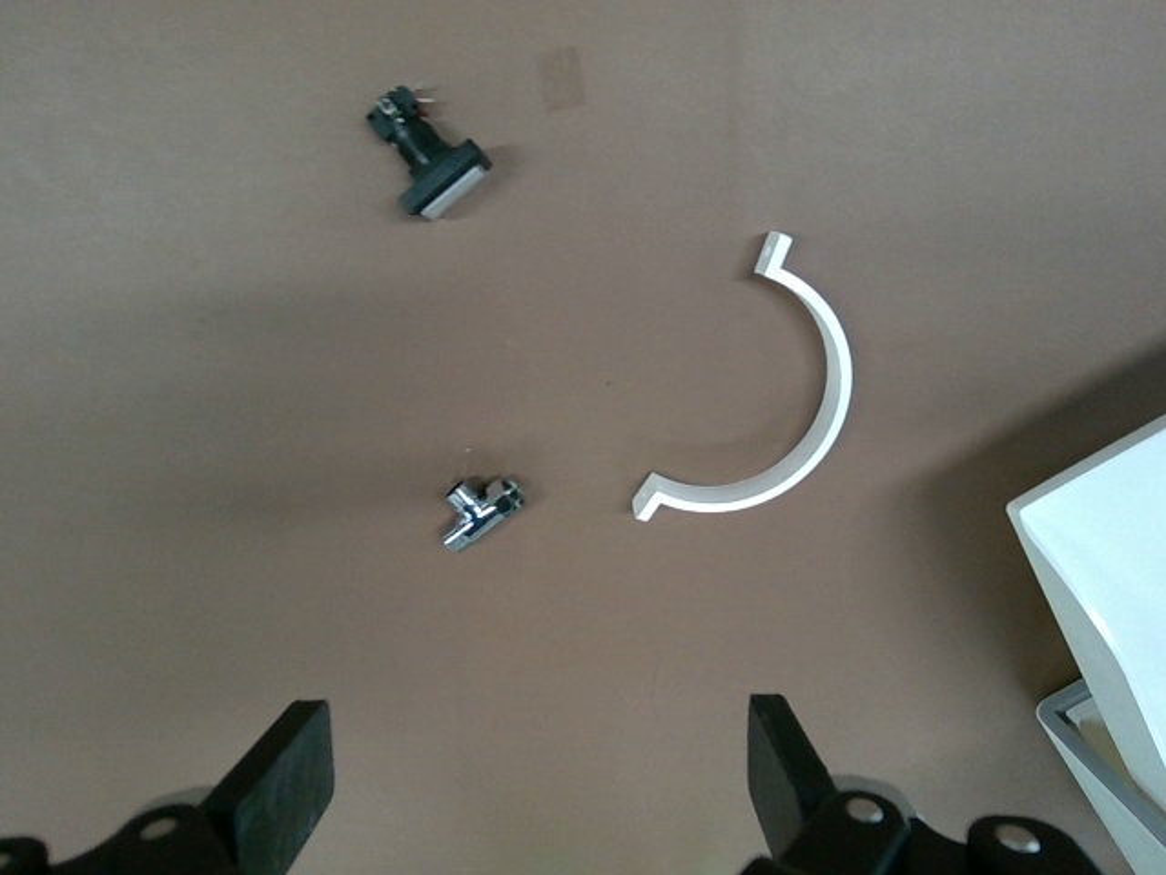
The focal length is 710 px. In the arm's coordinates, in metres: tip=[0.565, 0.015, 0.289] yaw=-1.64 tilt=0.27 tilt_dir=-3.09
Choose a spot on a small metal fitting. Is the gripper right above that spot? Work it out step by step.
Small metal fitting: at (483, 509)
Spot straight below the gripper: (554, 380)
Offset right in the picture ≈ -0.048 m
Offset up in the picture ≈ -0.079 m
Picture right, in the arm's axes = (cos(yaw), sin(yaw)) = (cos(-1.64), sin(-1.64)) = (-0.069, -0.998)
Picture up, in the arm's axes = (-sin(yaw), cos(yaw)) = (0.998, -0.069)
Move = offset right × picture right + offset up × picture up = -0.048 × (-0.069, -0.998) + (-0.079) × (0.998, -0.069) = (-0.076, 0.053) m
New position = tip + move = (0.565, 0.015) + (-0.076, 0.053) = (0.489, 0.068) m
Length of the move = √((-0.076)² + 0.053²) = 0.093 m
Lined up (within 0.02 m)? 0.093 ≥ 0.02, so no
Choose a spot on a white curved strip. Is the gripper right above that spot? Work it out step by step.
White curved strip: at (747, 493)
Spot straight below the gripper: (554, 380)
Offset right in the picture ≈ 0.121 m
Offset up in the picture ≈ -0.074 m
Picture right, in the arm's axes = (cos(yaw), sin(yaw)) = (cos(-1.64), sin(-1.64)) = (-0.069, -0.998)
Picture up, in the arm's axes = (-sin(yaw), cos(yaw)) = (0.998, -0.069)
Move = offset right × picture right + offset up × picture up = 0.121 × (-0.069, -0.998) + (-0.074) × (0.998, -0.069) = (-0.082, -0.116) m
New position = tip + move = (0.565, 0.015) + (-0.082, -0.116) = (0.483, -0.101) m
Length of the move = √((-0.082)² + (-0.116)²) = 0.142 m
Lined up (within 0.02 m)? 0.142 ≥ 0.02, so no
